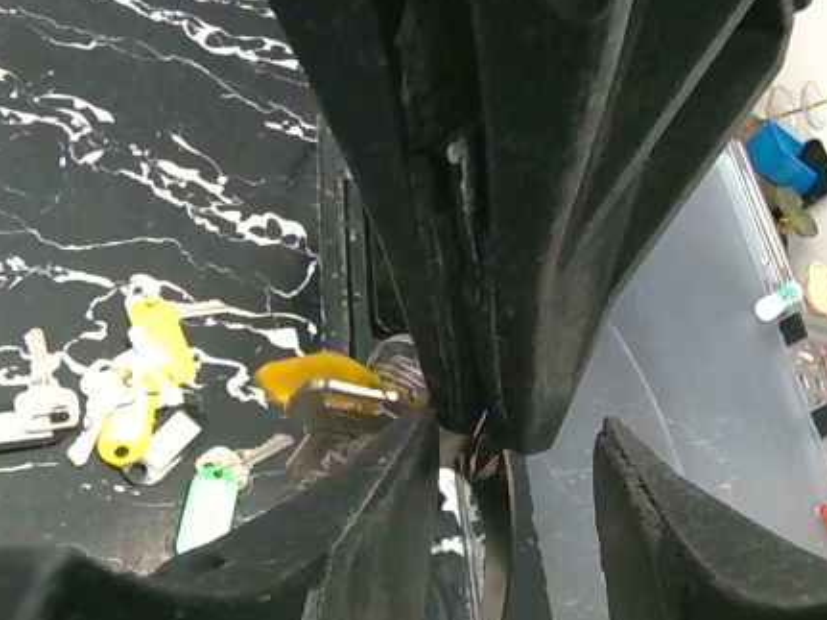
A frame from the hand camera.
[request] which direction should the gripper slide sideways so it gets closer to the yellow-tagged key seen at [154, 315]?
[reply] left
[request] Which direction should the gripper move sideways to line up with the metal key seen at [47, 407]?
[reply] left
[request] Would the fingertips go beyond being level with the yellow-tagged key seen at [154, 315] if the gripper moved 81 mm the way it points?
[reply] nope
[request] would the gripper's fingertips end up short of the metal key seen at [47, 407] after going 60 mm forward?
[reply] yep
